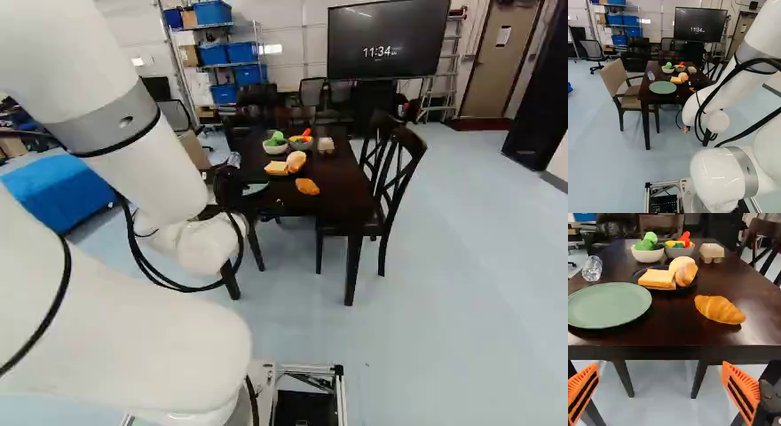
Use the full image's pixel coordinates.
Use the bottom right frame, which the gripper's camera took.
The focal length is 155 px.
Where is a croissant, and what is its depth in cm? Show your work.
Position in the image: (719, 309)
Opposite edges: (694, 302), (744, 315)
Size in pixels = √((744 - 694)² + (315 - 302)²) = 52 px
Physical size ≈ 12.8 cm
Depth = focal length · physical size / size in pixels = 155 · 12.8 / 52 = 38.2 cm
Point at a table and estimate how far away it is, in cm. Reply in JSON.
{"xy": [674, 338], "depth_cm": 34.5}
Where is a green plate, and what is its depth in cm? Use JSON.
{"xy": [606, 305], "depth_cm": 44.4}
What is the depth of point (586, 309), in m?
0.43
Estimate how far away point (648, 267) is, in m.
0.71
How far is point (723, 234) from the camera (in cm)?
299.7
